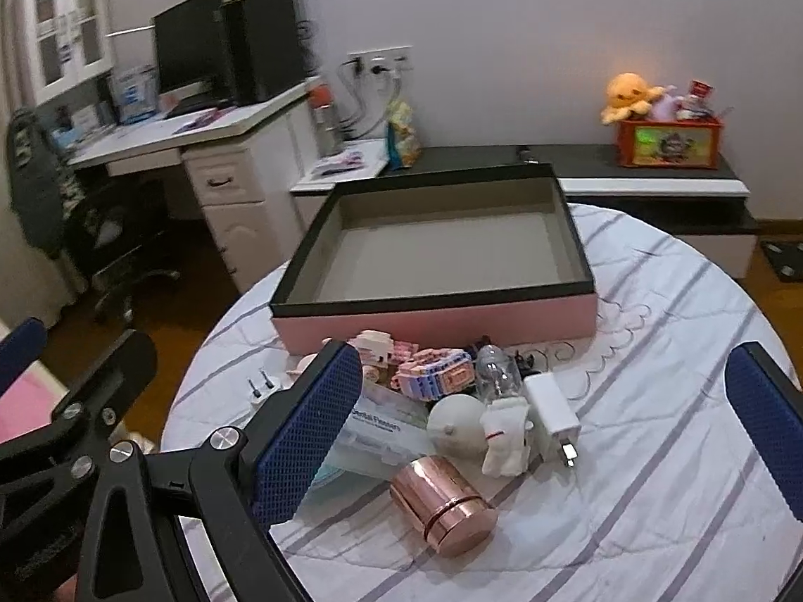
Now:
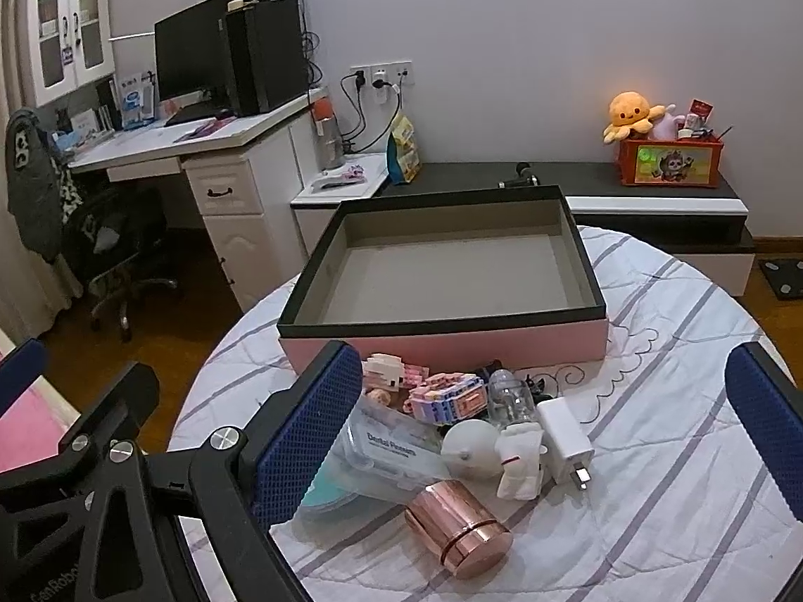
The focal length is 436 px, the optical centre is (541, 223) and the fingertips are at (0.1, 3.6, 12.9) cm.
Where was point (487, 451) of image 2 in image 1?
[472, 426]
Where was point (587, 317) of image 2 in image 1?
[576, 292]
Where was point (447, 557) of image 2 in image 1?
[430, 534]
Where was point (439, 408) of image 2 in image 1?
[425, 383]
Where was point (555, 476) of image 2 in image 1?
[542, 452]
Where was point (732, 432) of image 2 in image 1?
[725, 410]
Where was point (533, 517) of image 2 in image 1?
[519, 495]
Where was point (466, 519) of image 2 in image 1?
[449, 495]
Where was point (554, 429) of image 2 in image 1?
[541, 404]
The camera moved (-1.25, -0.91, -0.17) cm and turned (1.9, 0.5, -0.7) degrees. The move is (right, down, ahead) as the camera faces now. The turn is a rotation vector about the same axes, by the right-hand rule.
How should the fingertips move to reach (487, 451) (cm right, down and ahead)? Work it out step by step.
In image 1: (472, 426)
Lens distortion: large, but it mostly cancels out here
Without the rotation = (472, 426) rotated by (-1.9, -0.5, 0.7) degrees = (464, 443)
Disparity in x = 464 - 487 = -23 px
Pixels from centre = 464 - 541 = -77 px
Depth = (focal length * move right - pixels from centre * move ahead) / disparity = (436 * (-1.25) - (-77) * (-0.17)) / (-23) = (-545 - 13.09) / (-23) = -558.09 / (-23) = 24.3 cm
Right of the camera ~ -3.3 cm
Down from the camera ~ 14.3 cm
From the fingertips = (right, down, depth) - fingertips = (-3.3, 14.3, 24.3) - (0.1, 3.6, 12.9) = (-3.4, 10.7, 11.4) cm
Is that point where the fingertips would close? no
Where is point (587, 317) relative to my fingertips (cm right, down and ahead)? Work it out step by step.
In image 1: (576, 292)
Lens distortion: small
Without the rotation = (576, 292) rotated by (-1.9, -0.5, 0.7) degrees = (571, 307)
Disparity in x = 571 - 587 = -16 px
Pixels from centre = 571 - 541 = 30 px
Depth = (focal length * move right - pixels from centre * move ahead) / disparity = (436 * (-1.25) - 30 * (-0.17)) / (-16) = (-545 - (-5.1)) / (-16) = -539.9 / (-16) = 33.7 cm
Right of the camera ~ 3.6 cm
Down from the camera ~ 7.5 cm
From the fingertips = (right, down, depth) - fingertips = (3.6, 7.5, 33.7) - (0.1, 3.6, 12.9) = (3.5, 3.9, 20.8) cm
Is that point where the fingertips would close? no
